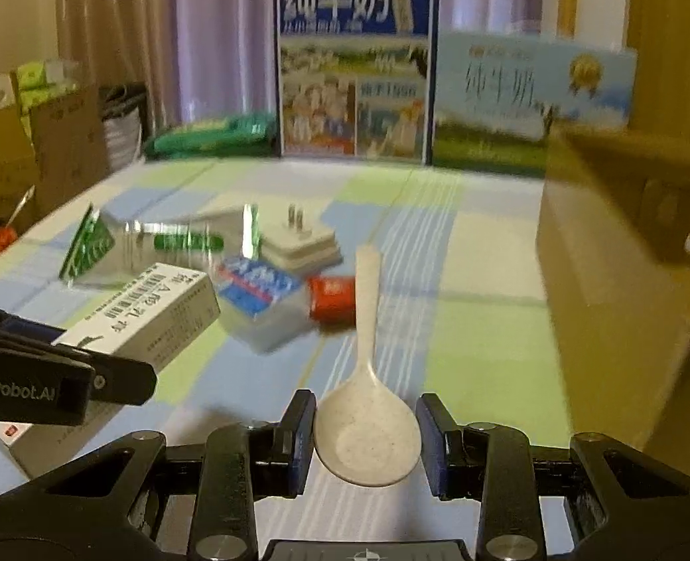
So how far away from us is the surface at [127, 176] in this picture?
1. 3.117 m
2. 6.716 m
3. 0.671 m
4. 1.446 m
3
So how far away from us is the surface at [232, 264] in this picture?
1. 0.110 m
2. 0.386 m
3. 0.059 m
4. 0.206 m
2
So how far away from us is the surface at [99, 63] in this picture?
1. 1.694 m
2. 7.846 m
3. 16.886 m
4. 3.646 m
1
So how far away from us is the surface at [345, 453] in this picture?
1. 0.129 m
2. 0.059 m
1
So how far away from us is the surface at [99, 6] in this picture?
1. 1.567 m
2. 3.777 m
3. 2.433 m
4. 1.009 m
1
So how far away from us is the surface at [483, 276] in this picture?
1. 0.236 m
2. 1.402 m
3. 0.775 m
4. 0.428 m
4
